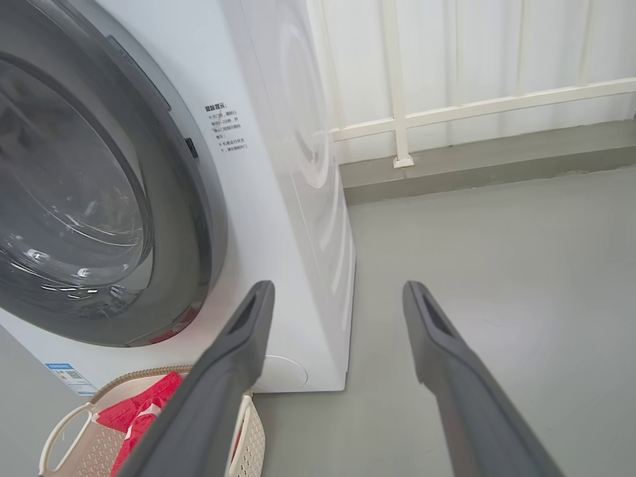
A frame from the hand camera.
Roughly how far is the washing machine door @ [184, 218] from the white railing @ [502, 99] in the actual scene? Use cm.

108.3

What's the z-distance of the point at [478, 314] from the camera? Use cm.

65.9

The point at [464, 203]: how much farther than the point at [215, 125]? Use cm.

68.9

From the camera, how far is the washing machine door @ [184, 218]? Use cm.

33.5

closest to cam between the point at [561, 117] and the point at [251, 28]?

point at [251, 28]

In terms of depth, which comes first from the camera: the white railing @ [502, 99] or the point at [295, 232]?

point at [295, 232]

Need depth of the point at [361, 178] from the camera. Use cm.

114.5

